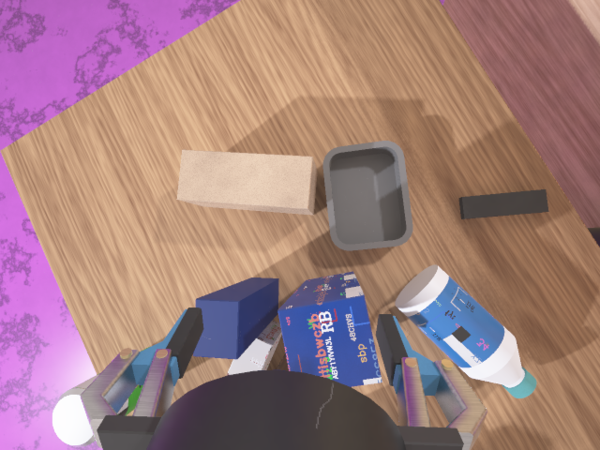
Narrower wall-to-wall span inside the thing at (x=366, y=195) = 3in
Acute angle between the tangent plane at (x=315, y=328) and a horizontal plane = 0 deg
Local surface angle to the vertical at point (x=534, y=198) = 90 deg
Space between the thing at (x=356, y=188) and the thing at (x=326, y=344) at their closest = 1in
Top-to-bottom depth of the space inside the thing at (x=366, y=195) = 1in
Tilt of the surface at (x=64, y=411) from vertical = 90 deg
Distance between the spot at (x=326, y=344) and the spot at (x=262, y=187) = 7in
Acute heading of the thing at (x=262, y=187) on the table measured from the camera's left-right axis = 5 deg
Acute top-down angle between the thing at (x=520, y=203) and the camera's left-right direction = 5 deg
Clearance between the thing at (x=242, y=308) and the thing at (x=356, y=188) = 3in
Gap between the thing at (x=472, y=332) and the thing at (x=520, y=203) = 3in
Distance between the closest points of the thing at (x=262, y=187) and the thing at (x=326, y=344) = 3in
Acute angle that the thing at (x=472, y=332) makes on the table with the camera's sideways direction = 44 deg
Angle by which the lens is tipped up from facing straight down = 8 deg
